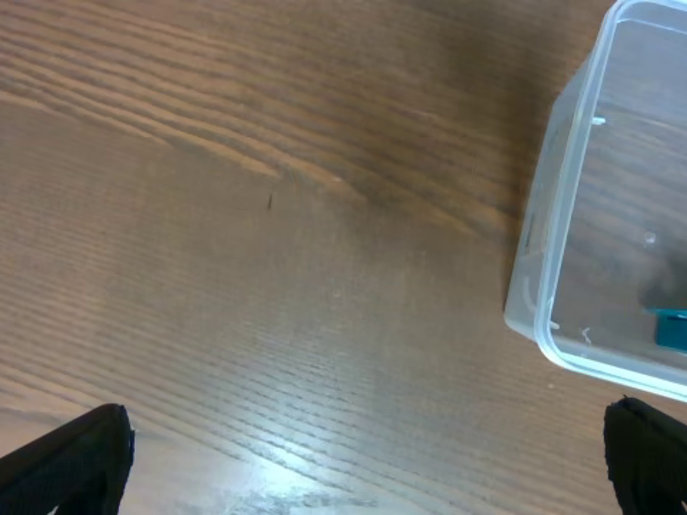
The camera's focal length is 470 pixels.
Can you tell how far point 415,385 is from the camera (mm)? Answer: about 296 millimetres
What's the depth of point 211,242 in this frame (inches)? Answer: about 12.3 inches
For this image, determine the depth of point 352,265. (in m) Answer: about 0.304 metres
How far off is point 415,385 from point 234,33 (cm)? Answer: about 26.5 centimetres
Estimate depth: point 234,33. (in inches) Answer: about 12.7 inches
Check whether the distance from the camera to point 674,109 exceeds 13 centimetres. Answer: yes
